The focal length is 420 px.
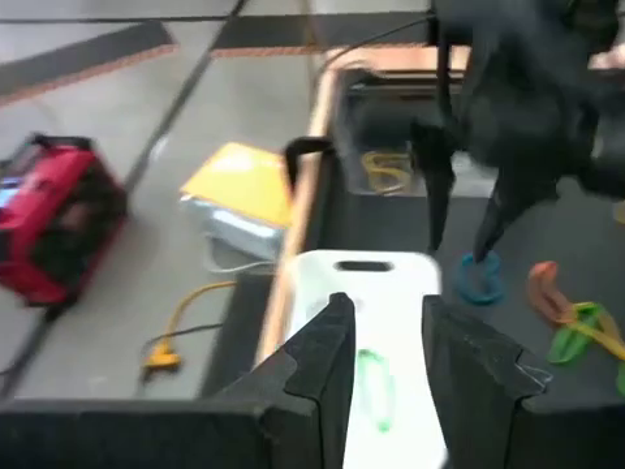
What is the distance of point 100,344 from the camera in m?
1.466

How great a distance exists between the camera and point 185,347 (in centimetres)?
141.1

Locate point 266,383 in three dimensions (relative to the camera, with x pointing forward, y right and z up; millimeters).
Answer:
(63, -7, -22)

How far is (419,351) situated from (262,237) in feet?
3.466

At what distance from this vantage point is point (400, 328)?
0.433 metres

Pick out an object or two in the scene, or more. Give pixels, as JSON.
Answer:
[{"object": "green band", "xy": [375, 388]}]

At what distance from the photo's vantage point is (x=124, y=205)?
1.792 metres

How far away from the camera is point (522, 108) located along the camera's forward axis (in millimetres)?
228

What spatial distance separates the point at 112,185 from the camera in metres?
1.710

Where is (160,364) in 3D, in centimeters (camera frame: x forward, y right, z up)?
(134.9, -46.7, -40.3)

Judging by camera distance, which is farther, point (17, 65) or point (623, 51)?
point (17, 65)

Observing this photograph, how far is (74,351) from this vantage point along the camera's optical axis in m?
1.468

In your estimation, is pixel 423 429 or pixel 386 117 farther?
pixel 423 429

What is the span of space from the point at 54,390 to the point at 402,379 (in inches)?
54.28

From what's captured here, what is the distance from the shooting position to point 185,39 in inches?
110.96

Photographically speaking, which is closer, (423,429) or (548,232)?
(423,429)

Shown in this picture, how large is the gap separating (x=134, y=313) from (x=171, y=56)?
5.991 feet

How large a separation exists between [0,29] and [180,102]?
1.907 meters
